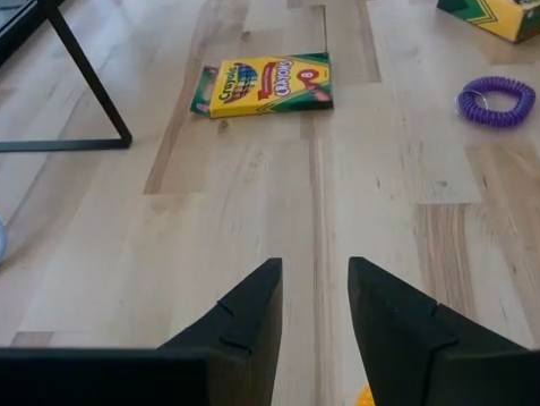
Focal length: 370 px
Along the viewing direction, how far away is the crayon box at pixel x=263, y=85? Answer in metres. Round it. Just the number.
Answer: 0.30
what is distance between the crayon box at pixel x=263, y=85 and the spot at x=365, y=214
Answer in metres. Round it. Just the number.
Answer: 0.15
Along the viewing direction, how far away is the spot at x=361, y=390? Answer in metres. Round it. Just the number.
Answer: 0.16
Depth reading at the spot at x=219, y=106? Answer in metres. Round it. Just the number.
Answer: 0.29
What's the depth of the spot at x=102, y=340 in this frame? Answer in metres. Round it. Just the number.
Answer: 0.19
